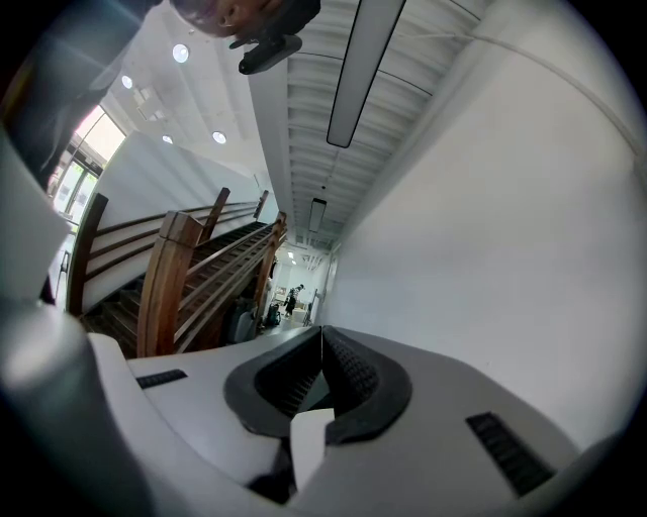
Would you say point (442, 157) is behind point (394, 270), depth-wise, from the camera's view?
nope
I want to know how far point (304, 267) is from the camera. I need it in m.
3.836
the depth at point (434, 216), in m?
0.644
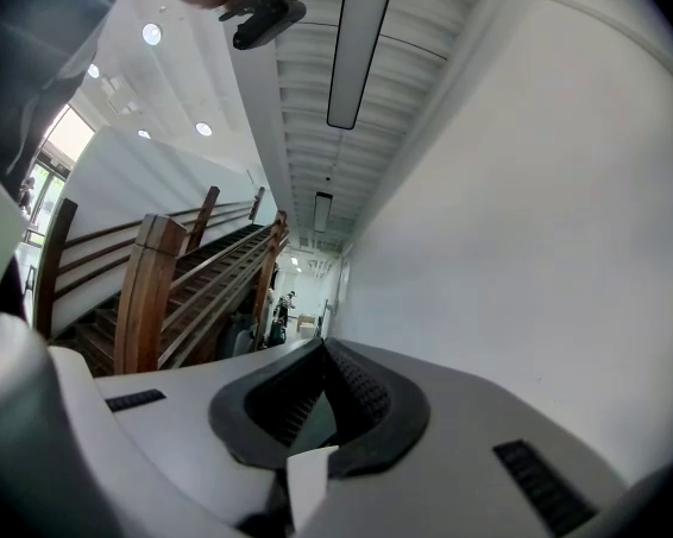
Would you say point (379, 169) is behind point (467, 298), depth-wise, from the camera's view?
yep
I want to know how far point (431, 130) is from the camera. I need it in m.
0.847
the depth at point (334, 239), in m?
3.566
